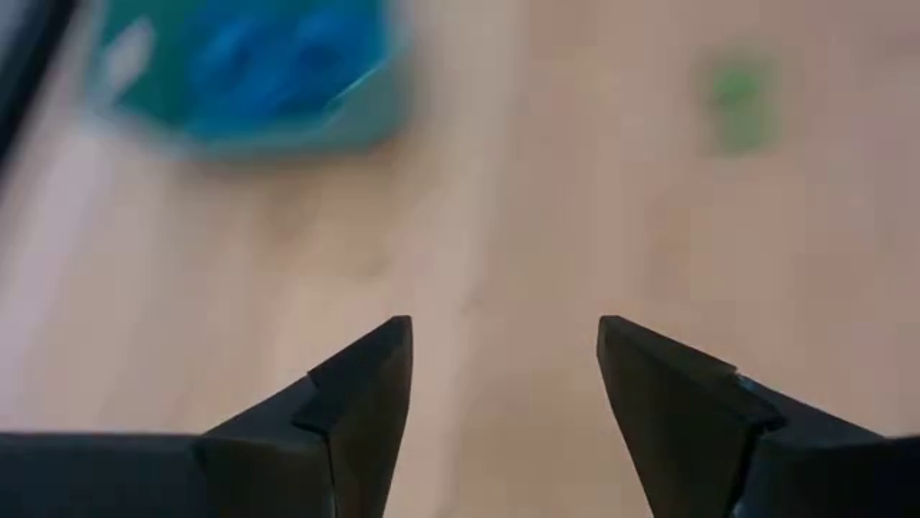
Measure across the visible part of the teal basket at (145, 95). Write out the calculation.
Physical size: about 16.4 cm
Edge pixels: (86, 77), (407, 77)
Apparent size = 407 - 86 = 321 px
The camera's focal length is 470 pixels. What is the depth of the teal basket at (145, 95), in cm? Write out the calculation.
Distance from the camera = focal length * physical size / apparent size = 470 * 16.4 / 321 = 24.0 cm
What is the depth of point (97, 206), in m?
0.266
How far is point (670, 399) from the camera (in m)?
0.076
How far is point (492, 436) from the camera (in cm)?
20.2
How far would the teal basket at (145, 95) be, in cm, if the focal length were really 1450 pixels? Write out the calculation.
Distance from the camera = focal length * physical size / apparent size = 1450 * 16.4 / 321 = 74.1 cm
